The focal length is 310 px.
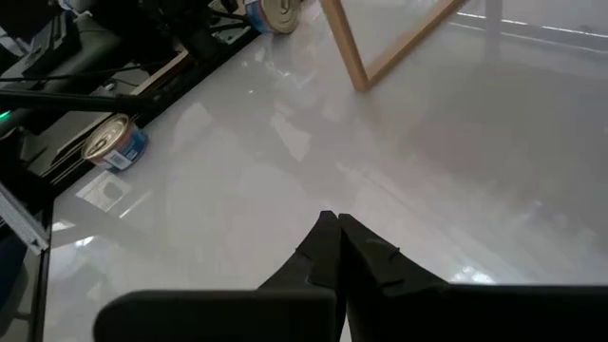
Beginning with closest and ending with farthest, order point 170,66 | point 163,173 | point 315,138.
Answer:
point 315,138, point 163,173, point 170,66

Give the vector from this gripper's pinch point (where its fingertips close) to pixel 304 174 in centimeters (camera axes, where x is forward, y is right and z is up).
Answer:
(20.2, -1.4, 1.6)

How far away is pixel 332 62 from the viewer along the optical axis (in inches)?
16.04

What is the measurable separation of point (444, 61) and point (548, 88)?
0.333 ft

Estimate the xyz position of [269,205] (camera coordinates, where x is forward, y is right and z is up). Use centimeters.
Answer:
(30.6, -3.9, -3.3)

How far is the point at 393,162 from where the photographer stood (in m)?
0.275

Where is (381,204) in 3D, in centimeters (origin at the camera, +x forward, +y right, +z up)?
(25.6, 6.1, -2.7)

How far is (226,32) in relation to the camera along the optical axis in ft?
1.843

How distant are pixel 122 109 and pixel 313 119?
33.7cm

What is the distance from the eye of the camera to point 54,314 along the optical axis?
342mm

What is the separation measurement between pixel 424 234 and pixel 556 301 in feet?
0.668

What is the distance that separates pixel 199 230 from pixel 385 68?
271mm

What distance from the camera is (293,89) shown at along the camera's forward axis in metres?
0.407

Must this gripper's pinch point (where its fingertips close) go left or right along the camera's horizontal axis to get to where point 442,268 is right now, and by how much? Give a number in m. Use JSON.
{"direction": "right", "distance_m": 0.081}

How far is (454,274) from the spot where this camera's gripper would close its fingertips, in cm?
13.8

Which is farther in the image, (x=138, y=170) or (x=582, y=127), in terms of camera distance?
(x=138, y=170)

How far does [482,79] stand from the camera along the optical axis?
289 millimetres

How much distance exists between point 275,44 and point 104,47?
472mm

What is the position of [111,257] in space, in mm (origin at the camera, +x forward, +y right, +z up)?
(358, -231, -101)

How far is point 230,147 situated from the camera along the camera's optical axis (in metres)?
0.389

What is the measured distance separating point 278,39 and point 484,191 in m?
0.408

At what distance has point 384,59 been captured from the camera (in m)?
0.354

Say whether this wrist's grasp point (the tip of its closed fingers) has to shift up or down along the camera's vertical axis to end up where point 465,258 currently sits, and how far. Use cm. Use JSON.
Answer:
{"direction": "down", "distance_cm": 4.0}

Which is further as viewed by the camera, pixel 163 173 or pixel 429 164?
pixel 163 173

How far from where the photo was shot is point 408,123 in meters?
0.295

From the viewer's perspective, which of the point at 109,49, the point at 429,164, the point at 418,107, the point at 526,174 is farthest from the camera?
the point at 109,49

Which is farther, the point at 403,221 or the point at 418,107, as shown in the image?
the point at 418,107
